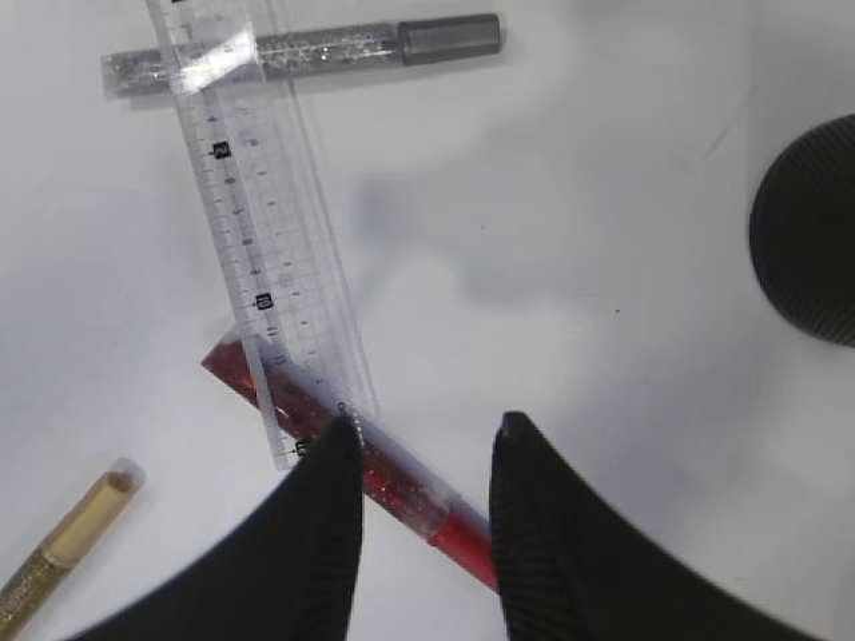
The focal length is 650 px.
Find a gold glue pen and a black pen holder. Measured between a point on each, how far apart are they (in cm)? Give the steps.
Gold glue pen: at (60, 553), depth ≈ 22.1 cm
Black pen holder: at (808, 227), depth ≈ 21.4 cm
Difference in the image plane ≈ 26.9 cm
Depth difference = 22.1 - 21.4 = 0.7 cm
Straight-line distance = √(difference in the image plane² + depth difference²) = √(26.9² + 0.7²) = 26.9 cm
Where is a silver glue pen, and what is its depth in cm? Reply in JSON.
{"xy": [295, 50], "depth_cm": 21.0}
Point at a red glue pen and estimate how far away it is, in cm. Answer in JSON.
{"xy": [402, 488], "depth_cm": 22.4}
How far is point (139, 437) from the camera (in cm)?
22.9
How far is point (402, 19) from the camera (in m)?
0.221
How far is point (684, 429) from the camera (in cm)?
23.2
